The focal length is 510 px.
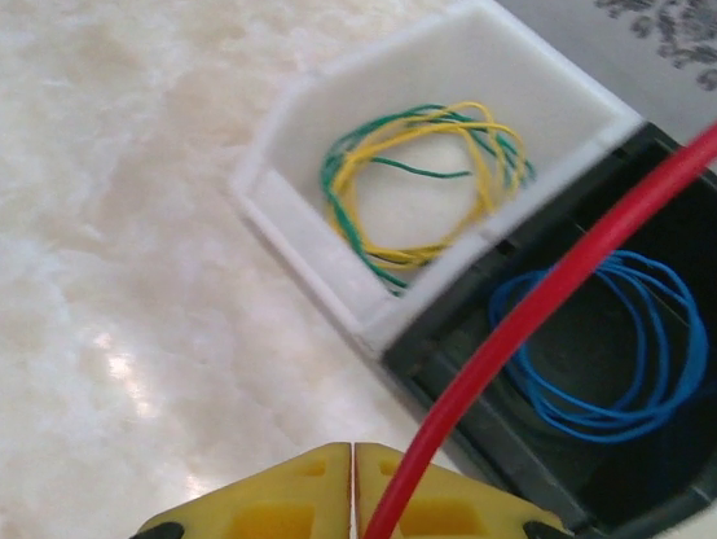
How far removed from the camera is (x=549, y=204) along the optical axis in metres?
0.230

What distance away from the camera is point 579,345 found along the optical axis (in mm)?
285

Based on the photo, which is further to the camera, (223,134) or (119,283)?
(223,134)

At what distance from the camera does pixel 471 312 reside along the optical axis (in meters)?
0.273

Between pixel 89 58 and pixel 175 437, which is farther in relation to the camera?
pixel 89 58

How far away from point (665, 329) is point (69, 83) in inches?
15.31

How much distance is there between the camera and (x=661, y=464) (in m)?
0.210

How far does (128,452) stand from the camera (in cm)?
22.8

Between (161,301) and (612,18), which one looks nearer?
(161,301)

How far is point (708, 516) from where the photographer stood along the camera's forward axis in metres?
0.254

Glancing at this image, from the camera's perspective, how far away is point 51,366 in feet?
0.788

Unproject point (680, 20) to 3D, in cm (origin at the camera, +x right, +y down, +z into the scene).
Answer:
(21.7, -16.8, 34.8)

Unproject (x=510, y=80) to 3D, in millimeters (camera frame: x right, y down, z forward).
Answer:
(90, -112, 304)

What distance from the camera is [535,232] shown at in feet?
0.725

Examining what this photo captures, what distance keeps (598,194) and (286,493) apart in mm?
243

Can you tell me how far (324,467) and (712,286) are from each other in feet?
0.900

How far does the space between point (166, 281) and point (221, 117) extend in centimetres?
12.1

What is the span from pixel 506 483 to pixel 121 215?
0.241m

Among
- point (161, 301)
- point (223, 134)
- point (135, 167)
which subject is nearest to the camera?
point (161, 301)

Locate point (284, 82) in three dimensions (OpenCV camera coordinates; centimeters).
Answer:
(-5.1, -12.9, 35.0)

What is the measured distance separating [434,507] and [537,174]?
283 mm

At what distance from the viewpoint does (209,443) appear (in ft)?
0.771

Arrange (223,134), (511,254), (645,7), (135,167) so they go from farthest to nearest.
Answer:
(645,7) > (223,134) > (135,167) > (511,254)
